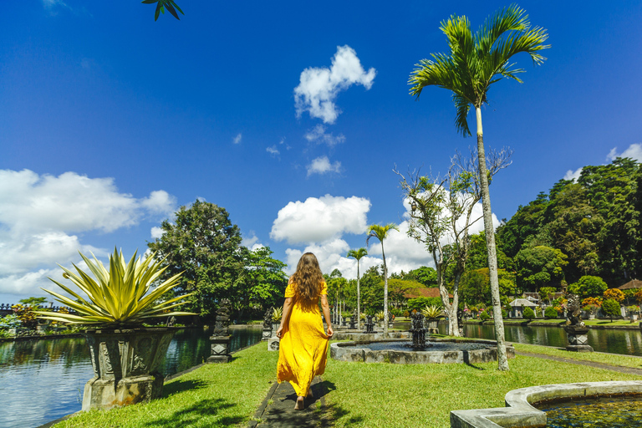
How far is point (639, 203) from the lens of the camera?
132 ft

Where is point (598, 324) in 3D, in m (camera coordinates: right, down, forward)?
(25.59, 10.23, 29.94)

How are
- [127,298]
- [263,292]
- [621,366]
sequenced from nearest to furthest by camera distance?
[127,298], [621,366], [263,292]

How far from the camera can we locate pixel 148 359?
4766 mm

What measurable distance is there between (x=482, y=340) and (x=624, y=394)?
7769 mm

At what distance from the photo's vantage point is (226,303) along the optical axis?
36.3 feet

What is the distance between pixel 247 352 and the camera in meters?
12.3

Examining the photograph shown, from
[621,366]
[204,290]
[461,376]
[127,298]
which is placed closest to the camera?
[127,298]

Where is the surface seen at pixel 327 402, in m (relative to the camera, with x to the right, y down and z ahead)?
(0.09, 2.69, 4.62)

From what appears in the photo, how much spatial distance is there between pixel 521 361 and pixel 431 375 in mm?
3412

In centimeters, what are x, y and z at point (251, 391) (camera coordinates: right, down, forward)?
(-115, 294, 536)

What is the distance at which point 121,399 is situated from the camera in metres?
4.39

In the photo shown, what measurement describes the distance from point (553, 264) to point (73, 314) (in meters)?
55.8

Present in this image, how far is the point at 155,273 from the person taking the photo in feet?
17.6

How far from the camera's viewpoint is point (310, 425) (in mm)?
3693

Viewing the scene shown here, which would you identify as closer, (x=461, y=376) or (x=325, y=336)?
(x=325, y=336)

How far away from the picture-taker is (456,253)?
64.4 ft

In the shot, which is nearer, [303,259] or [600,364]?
[303,259]

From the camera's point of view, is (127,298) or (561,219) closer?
(127,298)

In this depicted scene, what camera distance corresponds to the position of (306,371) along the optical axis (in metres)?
4.46

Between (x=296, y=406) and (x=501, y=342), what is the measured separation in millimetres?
5270

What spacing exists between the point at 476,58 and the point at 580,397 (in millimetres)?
7685

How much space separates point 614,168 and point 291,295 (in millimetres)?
72442
